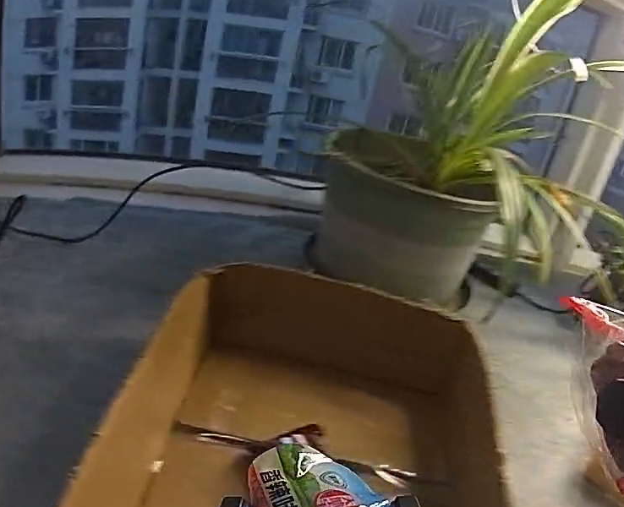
Q: What's the distance to the point at [288, 367] from the camera position?
A: 12.9 inches from the camera.
Q: Is the point at [292, 52] further away from the camera than the point at [508, 449]? True or false?
A: true
Q: Judging from the image, how far is the point at [415, 259] from the point at [292, 52]?
A: Just about 10.8 inches.
Q: Judging from the image, how far is the point at [508, 449] from the point at [385, 356]?
A: Around 4.1 inches, point to point.
Q: Please verify whether the lens is less than 15 inches from the point at [557, 90]. True or false?
A: false
